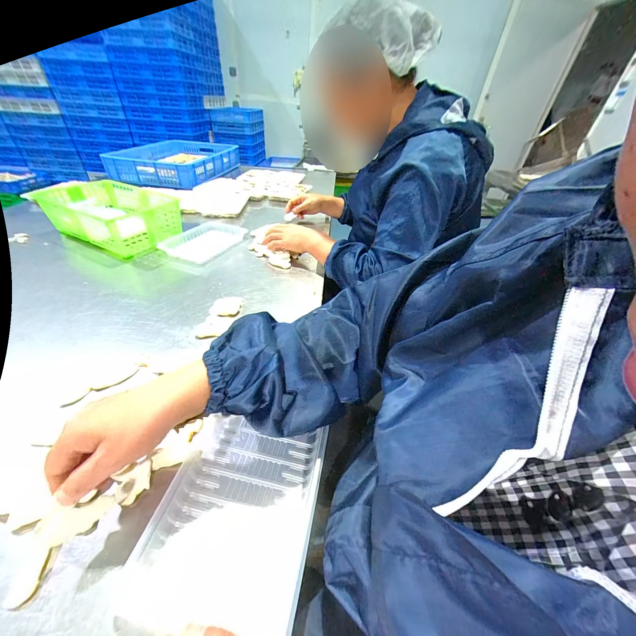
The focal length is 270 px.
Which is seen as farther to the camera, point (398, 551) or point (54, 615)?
point (54, 615)

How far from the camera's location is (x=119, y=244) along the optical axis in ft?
2.207

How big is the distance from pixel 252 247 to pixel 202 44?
1.949 metres

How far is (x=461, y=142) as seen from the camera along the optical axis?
544mm

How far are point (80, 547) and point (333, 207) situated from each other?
36.46 inches

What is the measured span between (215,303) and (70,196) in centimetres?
60.6

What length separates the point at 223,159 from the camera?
1.315 meters

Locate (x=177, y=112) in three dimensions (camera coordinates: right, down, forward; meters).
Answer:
(-1.037, -1.513, 2.006)

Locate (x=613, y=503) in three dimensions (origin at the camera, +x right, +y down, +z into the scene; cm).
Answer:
(12.8, 8.0, 11.8)

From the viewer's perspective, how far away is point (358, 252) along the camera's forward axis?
60.4 cm

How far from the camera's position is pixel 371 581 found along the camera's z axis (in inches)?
8.80

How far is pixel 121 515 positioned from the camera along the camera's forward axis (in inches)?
10.84

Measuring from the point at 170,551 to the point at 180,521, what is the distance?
23mm

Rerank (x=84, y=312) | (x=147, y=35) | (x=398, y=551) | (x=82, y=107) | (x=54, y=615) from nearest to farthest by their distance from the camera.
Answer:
1. (x=398, y=551)
2. (x=54, y=615)
3. (x=84, y=312)
4. (x=147, y=35)
5. (x=82, y=107)

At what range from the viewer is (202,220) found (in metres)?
0.929

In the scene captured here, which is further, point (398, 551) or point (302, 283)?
point (302, 283)

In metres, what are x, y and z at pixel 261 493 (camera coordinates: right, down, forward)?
(-0.061, 0.190, 0.295)

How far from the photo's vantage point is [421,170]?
0.531 m

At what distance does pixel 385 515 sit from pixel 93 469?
0.747ft

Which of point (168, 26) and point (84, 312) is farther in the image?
point (168, 26)

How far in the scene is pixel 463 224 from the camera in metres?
0.621

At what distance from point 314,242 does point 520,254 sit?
1.750 ft

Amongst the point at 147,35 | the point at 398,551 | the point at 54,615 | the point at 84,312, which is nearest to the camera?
the point at 398,551
